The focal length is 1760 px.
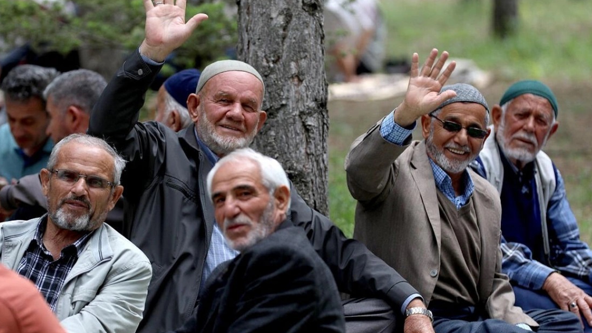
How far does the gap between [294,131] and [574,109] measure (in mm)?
12453

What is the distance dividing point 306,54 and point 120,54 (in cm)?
866

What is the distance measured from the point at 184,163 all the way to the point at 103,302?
1.63 metres

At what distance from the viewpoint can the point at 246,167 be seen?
6.60 metres

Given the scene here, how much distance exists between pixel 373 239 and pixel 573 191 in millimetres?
7203

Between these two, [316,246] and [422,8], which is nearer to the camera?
[316,246]

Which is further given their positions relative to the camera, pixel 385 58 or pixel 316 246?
pixel 385 58

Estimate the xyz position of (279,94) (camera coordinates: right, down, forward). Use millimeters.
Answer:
(-98, -424, 10335)

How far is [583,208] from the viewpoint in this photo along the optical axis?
1516 cm

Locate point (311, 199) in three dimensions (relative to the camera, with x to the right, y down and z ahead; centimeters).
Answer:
(9, 20, 1052)

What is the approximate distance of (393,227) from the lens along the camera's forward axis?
29.9ft

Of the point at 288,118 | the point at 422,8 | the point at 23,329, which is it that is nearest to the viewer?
the point at 23,329

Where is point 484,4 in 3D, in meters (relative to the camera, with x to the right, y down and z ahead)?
(4.89, -4.22, 45.79)

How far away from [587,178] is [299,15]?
702 centimetres

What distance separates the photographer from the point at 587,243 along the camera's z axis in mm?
13457

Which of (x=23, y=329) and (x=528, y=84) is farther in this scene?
(x=528, y=84)

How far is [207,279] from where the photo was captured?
668 centimetres

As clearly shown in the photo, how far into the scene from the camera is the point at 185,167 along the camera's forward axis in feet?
28.6

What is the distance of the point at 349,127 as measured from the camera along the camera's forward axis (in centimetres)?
2010

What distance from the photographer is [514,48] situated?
3254 cm

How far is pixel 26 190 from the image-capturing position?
9.60m

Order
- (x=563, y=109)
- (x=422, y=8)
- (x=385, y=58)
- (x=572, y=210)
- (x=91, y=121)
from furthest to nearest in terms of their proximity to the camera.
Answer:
(x=422, y=8), (x=385, y=58), (x=563, y=109), (x=572, y=210), (x=91, y=121)

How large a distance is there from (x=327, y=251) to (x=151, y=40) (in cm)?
135
